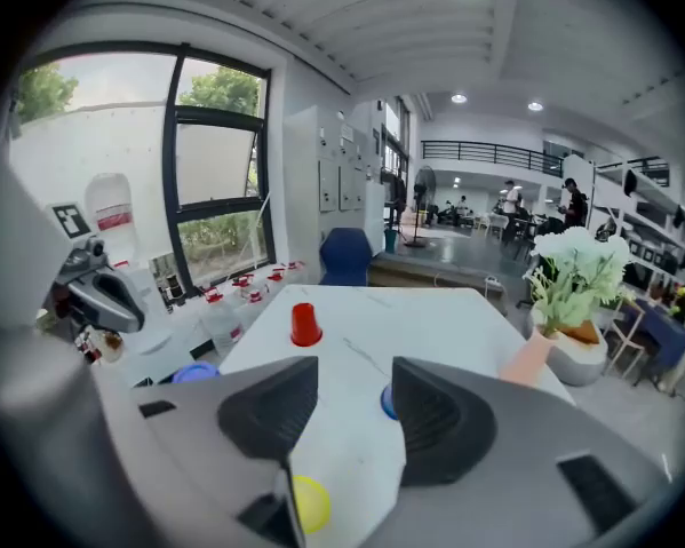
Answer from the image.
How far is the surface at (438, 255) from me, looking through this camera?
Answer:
2.572 metres
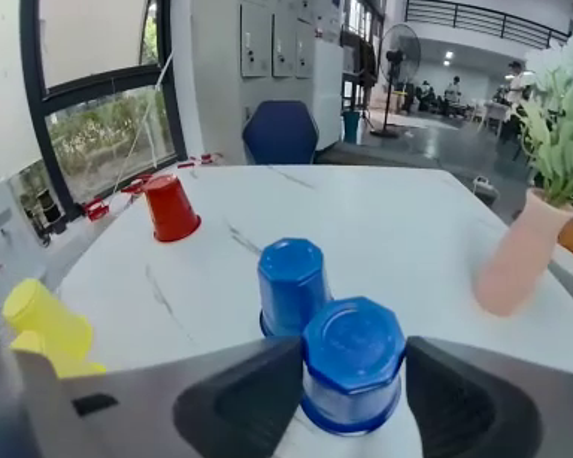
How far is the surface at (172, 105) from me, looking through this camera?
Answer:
1.609 metres
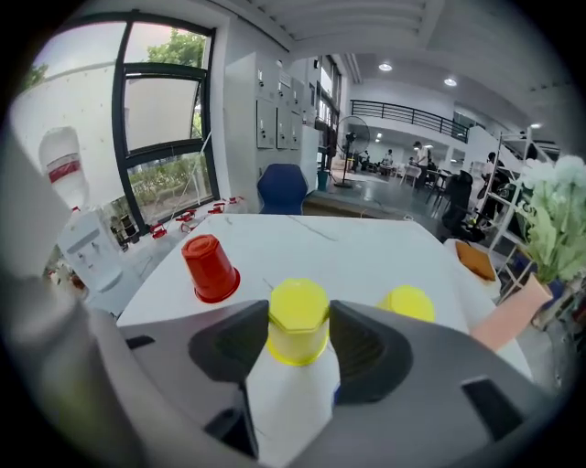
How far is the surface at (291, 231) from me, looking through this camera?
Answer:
0.330 metres
